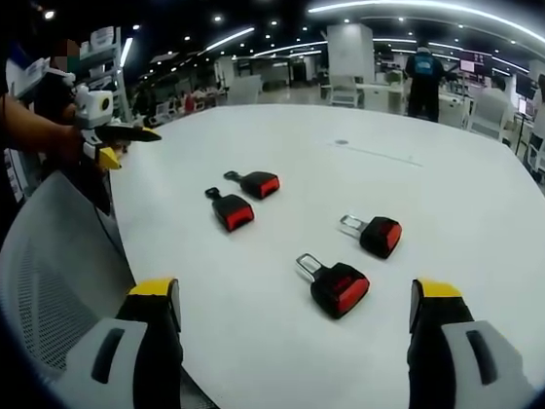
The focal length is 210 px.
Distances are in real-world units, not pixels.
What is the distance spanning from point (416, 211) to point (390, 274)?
0.161 metres

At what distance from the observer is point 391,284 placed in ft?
0.683

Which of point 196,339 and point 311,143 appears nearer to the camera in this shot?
point 196,339

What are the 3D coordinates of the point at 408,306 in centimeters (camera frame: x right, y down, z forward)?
(15.3, 12.1, 17.7)

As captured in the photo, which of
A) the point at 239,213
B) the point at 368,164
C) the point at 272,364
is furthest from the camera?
the point at 368,164

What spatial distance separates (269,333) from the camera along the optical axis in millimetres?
187

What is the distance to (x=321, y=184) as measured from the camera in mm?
428

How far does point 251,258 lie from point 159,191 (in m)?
0.371

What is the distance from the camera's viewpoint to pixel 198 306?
22.0 centimetres

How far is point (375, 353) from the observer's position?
14.5 centimetres

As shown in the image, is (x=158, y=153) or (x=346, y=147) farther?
(x=158, y=153)

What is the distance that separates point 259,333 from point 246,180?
0.294m

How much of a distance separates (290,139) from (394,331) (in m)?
0.676

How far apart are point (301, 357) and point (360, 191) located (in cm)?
33.0

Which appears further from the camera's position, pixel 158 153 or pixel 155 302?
pixel 158 153

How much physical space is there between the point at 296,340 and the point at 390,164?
19.39 inches

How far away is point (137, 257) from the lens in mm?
296

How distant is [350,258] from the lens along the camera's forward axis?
256 millimetres

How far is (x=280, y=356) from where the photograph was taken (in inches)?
6.39

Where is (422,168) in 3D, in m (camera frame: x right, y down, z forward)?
(0.406, -0.092, 0.443)

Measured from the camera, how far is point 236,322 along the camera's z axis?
0.200m

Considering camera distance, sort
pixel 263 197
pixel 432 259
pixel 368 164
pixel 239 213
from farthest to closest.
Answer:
1. pixel 368 164
2. pixel 263 197
3. pixel 239 213
4. pixel 432 259

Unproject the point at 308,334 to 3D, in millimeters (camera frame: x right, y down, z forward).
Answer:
(35, 135, 180)
